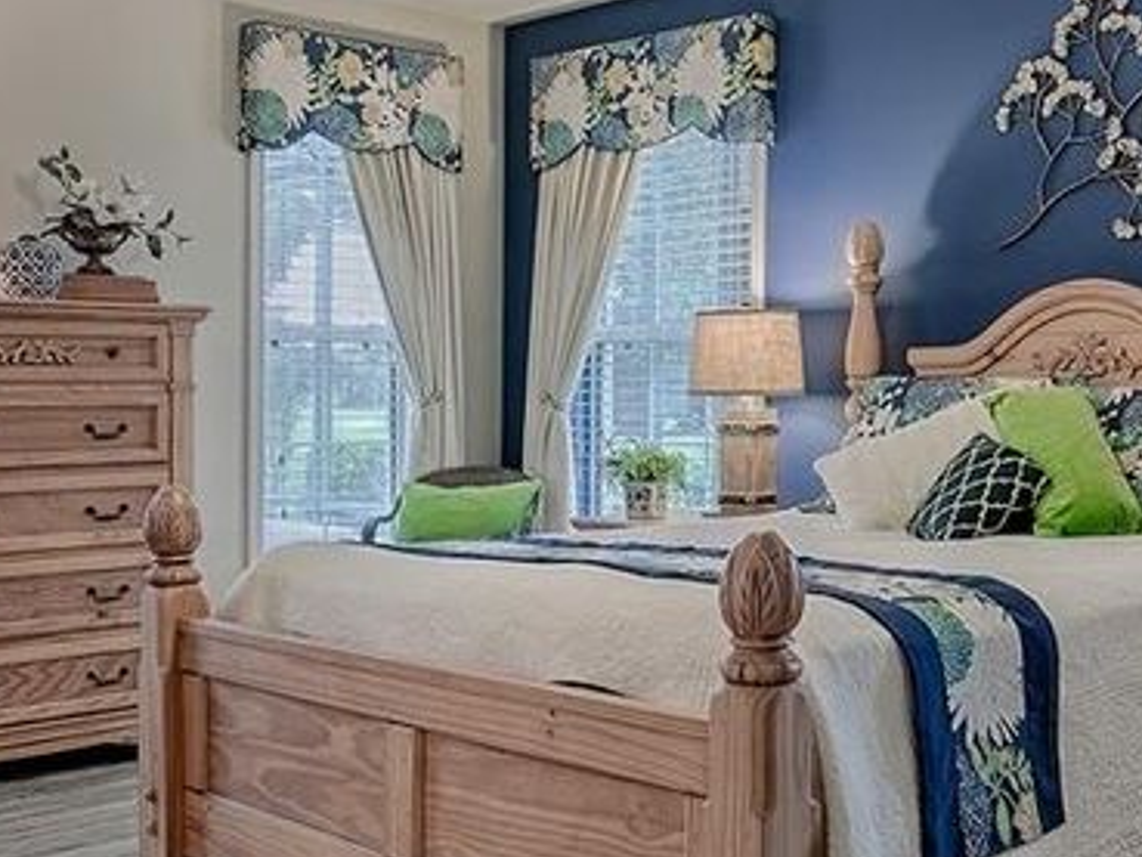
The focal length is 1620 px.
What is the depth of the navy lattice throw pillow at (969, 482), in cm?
391.8
